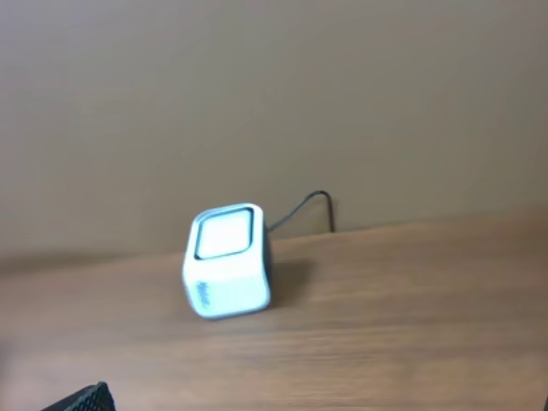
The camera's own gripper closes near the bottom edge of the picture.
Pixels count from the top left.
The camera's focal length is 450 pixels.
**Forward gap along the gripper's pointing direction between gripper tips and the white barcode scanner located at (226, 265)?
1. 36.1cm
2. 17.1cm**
1

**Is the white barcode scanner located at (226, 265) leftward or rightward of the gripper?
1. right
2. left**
2

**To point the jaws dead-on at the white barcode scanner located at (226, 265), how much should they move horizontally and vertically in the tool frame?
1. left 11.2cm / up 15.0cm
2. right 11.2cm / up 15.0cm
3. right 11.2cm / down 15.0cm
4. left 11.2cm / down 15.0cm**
4

